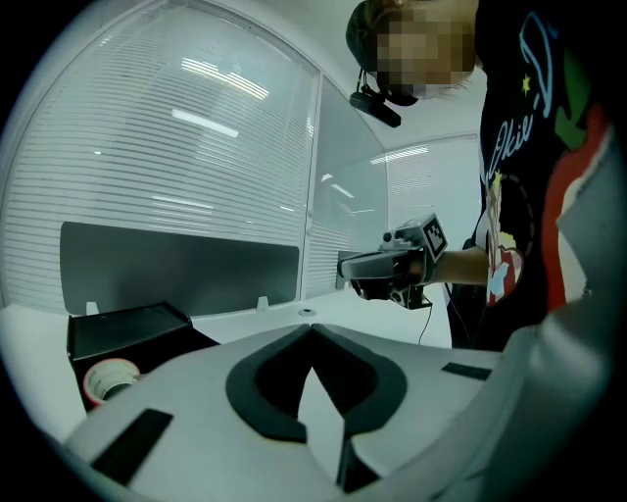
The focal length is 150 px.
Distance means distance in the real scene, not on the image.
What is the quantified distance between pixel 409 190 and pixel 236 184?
1.74m

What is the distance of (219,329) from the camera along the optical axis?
13.56 inches

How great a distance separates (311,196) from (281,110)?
0.47 m

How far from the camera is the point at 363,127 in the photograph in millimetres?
1208

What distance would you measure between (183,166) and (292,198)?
17.06 inches

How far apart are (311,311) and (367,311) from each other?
0.25 metres

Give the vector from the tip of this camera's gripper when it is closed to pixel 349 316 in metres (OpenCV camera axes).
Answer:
(0.140, 0.221, 0.434)

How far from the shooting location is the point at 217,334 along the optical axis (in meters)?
0.32

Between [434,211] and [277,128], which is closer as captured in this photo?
[277,128]

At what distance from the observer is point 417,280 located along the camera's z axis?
0.18 metres

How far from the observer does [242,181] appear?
0.48 metres

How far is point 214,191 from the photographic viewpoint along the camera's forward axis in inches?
16.19

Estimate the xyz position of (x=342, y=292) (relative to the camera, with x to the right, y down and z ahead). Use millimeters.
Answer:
(185, 277, 862)

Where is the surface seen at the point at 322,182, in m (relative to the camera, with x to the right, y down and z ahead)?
(0.061, -0.353, 0.773)

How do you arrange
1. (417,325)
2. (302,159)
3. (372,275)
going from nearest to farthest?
(372,275), (417,325), (302,159)

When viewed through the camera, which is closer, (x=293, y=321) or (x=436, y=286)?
(x=293, y=321)

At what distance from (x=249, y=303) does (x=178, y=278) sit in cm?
24.1

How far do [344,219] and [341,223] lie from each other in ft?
0.15

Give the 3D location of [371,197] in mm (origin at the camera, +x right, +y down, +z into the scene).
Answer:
(546, -450, 1254)

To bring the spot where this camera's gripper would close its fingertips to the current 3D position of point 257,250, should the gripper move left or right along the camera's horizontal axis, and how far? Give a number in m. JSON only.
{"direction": "left", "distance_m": 0.197}

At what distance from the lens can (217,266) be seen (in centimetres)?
40.1

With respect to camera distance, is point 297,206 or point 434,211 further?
point 434,211

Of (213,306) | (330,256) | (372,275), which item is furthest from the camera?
(330,256)

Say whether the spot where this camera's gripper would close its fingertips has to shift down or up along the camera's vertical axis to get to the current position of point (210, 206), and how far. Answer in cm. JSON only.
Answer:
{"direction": "up", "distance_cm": 18.2}

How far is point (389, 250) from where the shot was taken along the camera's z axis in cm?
22.4

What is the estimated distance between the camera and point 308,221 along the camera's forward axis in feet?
2.29

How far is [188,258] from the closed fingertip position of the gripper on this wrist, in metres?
0.42
